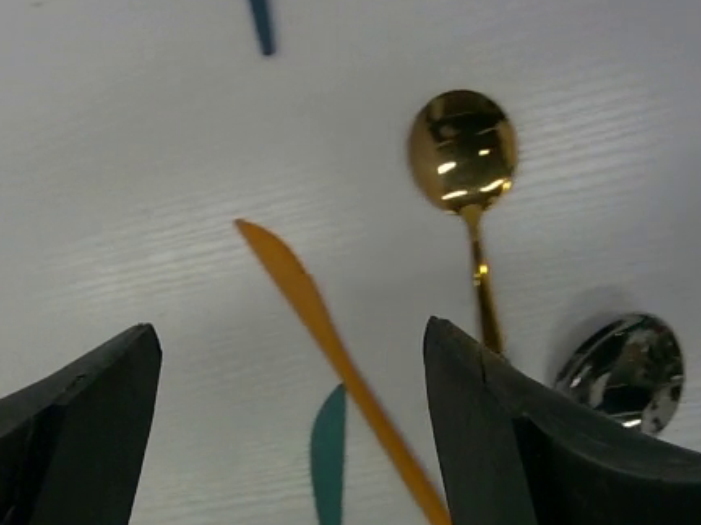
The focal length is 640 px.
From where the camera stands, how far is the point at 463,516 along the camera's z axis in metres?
0.11

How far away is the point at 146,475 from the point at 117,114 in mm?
160

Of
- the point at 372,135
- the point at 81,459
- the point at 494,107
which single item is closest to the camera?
the point at 81,459

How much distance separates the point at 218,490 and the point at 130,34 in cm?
20.1

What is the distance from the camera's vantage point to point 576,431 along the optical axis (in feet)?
0.28

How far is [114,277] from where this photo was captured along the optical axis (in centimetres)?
27.8

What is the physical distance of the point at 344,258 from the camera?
0.26 meters

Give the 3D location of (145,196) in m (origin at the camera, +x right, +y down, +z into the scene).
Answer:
(-0.089, -0.029, 0.273)

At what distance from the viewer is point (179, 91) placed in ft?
0.88

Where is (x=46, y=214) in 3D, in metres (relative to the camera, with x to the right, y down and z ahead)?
(-0.138, -0.022, 0.282)

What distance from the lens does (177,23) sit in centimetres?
26.5

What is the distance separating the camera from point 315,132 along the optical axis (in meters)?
0.26

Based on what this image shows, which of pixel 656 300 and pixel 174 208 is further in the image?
pixel 174 208

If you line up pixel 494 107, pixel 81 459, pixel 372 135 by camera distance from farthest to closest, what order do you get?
pixel 372 135 → pixel 494 107 → pixel 81 459

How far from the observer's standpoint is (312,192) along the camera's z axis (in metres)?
0.26

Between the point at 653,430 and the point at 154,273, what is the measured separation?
0.20 m

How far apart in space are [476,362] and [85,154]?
22.4cm

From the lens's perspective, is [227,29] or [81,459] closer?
[81,459]

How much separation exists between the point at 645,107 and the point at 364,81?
0.342ft

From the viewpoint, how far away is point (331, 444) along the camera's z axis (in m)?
0.27

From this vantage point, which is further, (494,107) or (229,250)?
(229,250)

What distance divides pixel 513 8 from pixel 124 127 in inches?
6.56

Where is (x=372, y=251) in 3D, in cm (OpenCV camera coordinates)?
(0.8, -0.4, 25.9)
